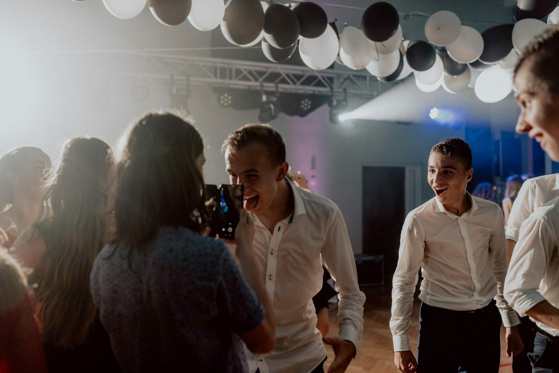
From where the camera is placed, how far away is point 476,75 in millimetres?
5223

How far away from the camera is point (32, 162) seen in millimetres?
2426

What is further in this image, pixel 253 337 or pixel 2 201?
pixel 2 201

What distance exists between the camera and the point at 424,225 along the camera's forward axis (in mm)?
2363

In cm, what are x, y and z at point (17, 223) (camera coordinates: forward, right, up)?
(254, -170, -24)

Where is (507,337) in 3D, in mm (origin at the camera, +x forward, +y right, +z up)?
(2262, 1318, -877)

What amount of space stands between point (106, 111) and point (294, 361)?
702 cm

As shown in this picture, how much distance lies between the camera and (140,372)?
0.88m

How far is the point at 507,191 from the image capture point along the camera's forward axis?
5.09 meters

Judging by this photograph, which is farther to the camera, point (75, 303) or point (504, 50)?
point (504, 50)

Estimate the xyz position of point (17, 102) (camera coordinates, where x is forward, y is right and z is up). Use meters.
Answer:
(6.57, -4.41, 1.41)

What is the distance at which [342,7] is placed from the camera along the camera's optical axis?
5402 mm

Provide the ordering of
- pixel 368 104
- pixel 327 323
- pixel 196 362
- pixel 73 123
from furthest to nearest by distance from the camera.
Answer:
pixel 368 104
pixel 73 123
pixel 327 323
pixel 196 362

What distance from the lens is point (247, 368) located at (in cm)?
98

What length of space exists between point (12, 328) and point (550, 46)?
1451 mm

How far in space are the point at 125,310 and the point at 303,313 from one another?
3.02 ft

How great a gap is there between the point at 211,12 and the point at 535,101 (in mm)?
2854

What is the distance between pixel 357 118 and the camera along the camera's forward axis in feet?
29.1

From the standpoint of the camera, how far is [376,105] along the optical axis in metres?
8.52

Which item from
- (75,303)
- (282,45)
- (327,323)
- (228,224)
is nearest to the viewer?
(228,224)

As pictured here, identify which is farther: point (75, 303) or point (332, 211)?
point (332, 211)

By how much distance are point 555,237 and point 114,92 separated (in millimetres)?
7506

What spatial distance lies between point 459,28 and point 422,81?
84 cm
